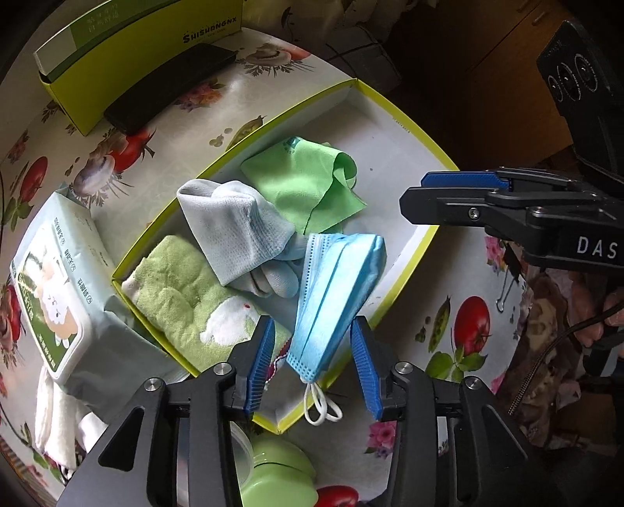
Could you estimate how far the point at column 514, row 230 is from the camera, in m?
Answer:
0.064
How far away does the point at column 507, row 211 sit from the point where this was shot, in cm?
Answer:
6.6
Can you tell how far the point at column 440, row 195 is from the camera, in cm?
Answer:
9.4
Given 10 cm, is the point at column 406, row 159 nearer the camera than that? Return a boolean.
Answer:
false
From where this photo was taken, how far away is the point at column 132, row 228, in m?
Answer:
0.156
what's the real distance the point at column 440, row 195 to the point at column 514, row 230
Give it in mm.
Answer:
39
